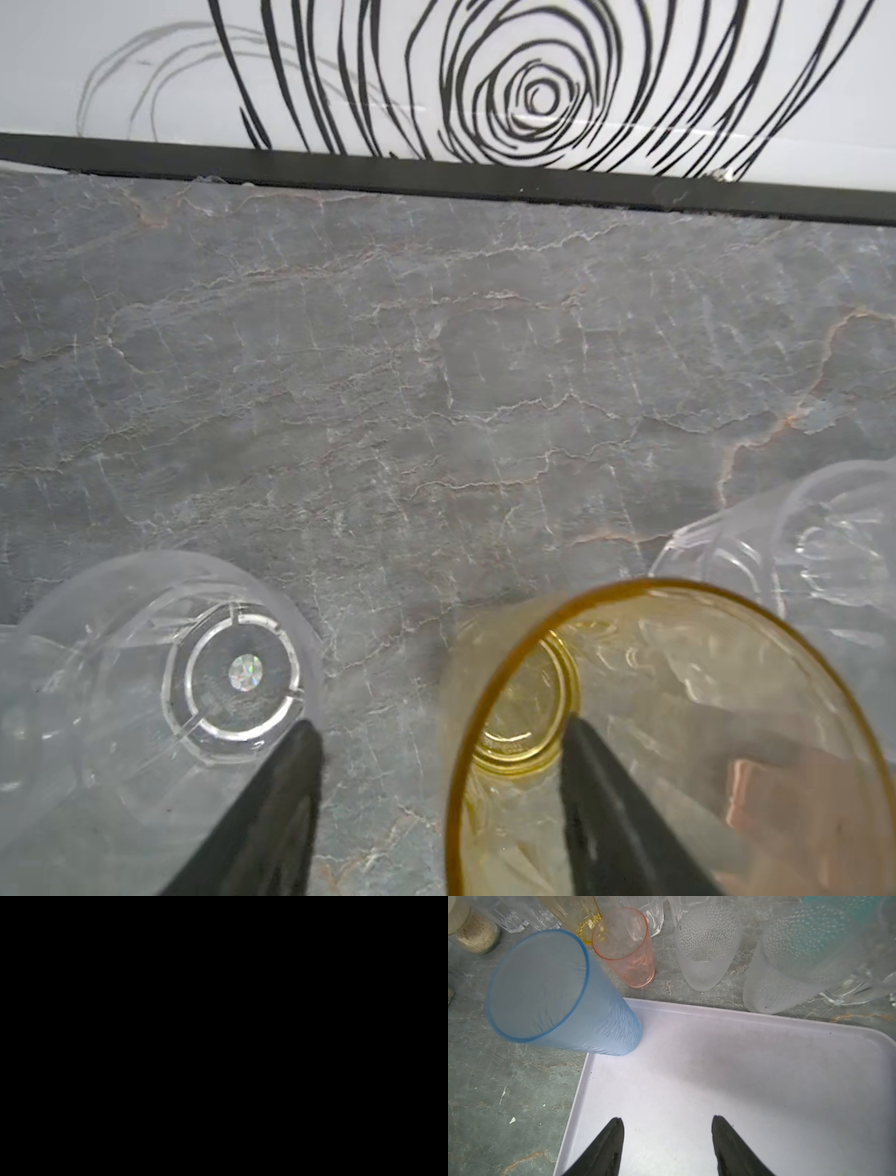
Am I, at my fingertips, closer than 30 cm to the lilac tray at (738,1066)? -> yep
